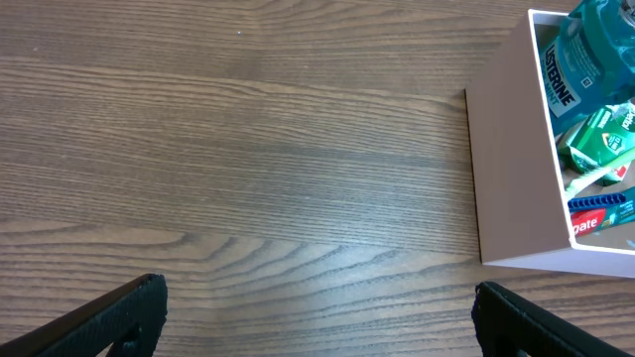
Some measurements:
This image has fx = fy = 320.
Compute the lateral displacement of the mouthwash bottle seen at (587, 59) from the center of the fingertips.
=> 18.0cm right
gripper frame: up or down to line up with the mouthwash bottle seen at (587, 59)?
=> up
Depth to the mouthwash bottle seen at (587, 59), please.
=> 21.3cm
